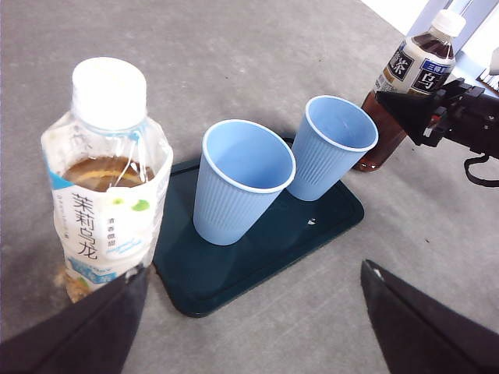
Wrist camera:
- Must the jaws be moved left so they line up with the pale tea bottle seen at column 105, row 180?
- Yep.
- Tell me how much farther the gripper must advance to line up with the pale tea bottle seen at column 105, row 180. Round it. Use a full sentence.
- The forward distance from the fingertips along the gripper's axis to the pale tea bottle seen at column 105, row 180 is 2 inches.
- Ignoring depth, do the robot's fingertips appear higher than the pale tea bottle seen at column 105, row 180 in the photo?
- Nope.
